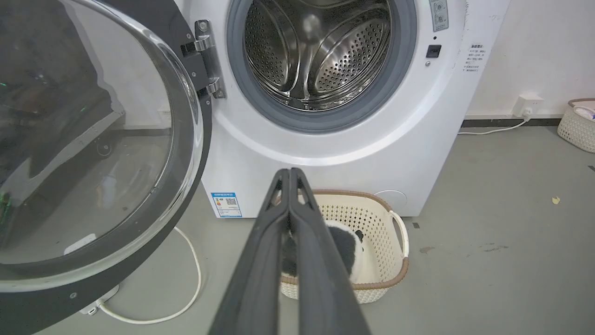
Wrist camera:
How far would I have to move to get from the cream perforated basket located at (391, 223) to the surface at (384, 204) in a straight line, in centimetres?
4.8

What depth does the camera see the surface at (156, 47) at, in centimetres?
23.6

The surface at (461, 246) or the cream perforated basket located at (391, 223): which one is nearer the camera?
cream perforated basket located at (391, 223)

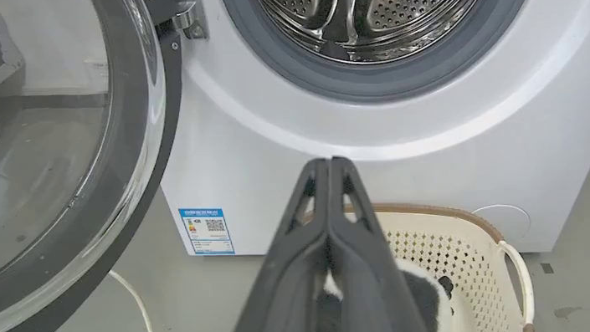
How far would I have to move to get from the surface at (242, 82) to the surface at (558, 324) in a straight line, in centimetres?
57.2

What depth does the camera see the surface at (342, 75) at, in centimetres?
51.0

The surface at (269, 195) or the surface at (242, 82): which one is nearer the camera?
surface at (242, 82)

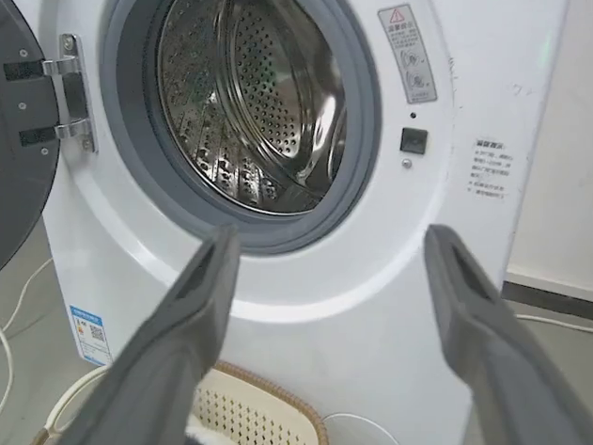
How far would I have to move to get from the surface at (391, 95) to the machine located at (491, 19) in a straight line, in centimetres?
10.0

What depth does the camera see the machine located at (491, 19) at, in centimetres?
31.9

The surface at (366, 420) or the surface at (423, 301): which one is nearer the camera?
surface at (423, 301)

